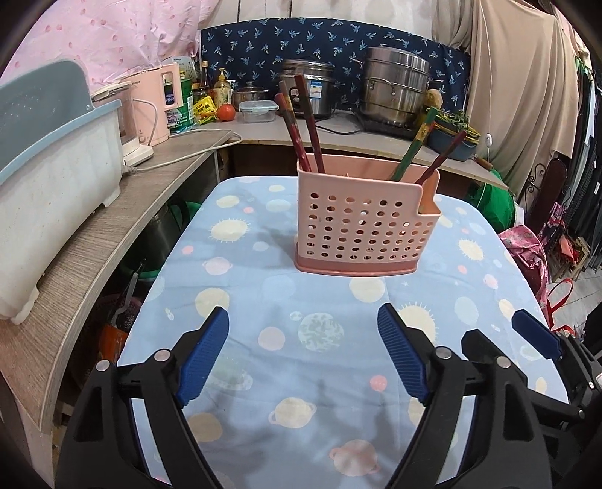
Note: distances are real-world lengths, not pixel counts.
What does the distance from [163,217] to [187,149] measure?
0.185m

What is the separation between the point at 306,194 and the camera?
0.243 m

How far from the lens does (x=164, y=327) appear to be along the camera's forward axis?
0.235 m

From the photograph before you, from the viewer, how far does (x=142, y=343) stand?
21.4cm

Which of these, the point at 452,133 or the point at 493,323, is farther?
the point at 452,133

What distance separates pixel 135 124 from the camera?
43.6cm

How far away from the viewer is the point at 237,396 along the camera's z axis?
0.619 feet

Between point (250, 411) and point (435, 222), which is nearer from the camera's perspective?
point (250, 411)

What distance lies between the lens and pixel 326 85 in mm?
775

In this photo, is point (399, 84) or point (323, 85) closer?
point (399, 84)

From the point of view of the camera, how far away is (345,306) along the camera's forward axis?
0.908 ft

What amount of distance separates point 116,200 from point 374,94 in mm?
887

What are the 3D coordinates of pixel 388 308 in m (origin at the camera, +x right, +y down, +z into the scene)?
(0.044, 0.033, 0.108)

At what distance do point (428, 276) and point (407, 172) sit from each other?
0.160 m

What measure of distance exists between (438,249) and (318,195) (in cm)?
26.2

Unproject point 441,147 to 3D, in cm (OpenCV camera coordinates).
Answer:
(53.6, -37.0, 71.1)

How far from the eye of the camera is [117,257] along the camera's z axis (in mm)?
237

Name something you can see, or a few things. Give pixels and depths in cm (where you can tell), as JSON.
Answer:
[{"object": "pink perforated basket", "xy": [357, 230], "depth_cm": 26.6}, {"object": "red chopsticks", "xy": [312, 126], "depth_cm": 18.5}, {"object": "kitchen counter", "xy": [338, 139], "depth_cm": 67.4}, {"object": "white dish tub", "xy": [57, 181]}, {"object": "steel steamer pot", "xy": [394, 91], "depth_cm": 66.5}]
